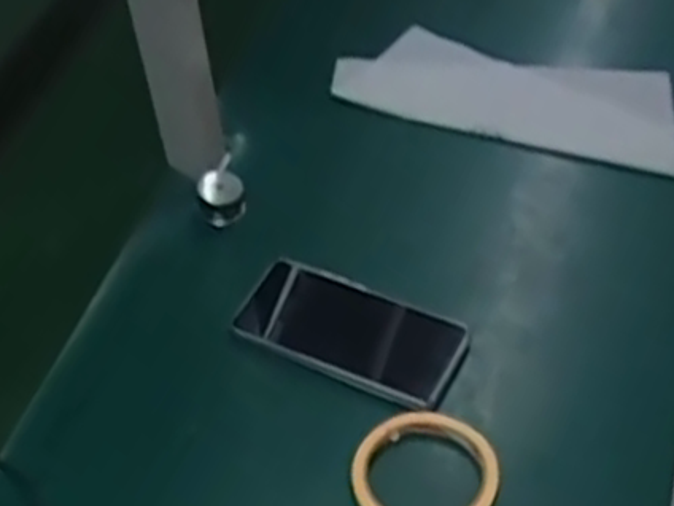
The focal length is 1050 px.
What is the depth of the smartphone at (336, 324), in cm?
76.4
